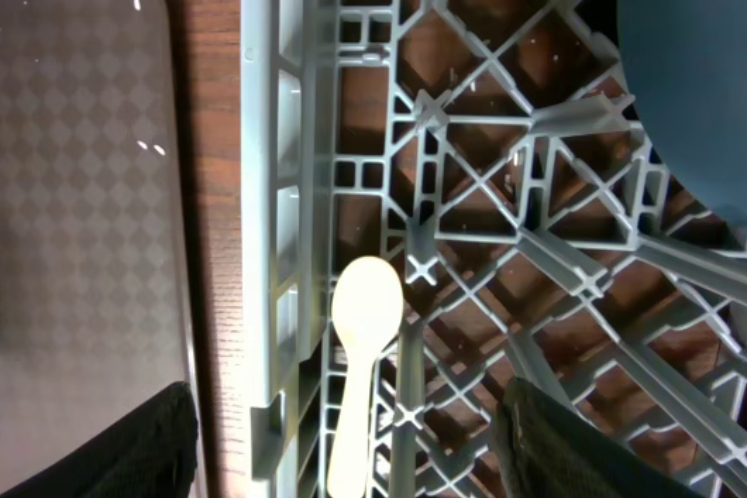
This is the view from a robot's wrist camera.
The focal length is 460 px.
(1) As pictured, are the gripper fingers to the left or the right of the yellow spoon at x=367, y=302?
Solution: left
(2) Would a 11 in forward shift leave the gripper's fingertips beyond the yellow spoon at x=367, y=302? (Y/N)
Solution: Y
